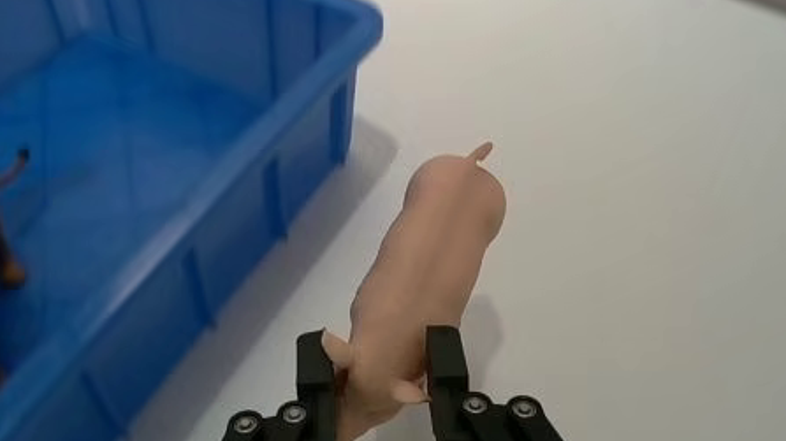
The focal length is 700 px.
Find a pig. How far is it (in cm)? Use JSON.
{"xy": [419, 283], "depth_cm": 17.6}
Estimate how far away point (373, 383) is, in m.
0.167
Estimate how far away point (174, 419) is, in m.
0.231
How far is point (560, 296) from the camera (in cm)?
27.4
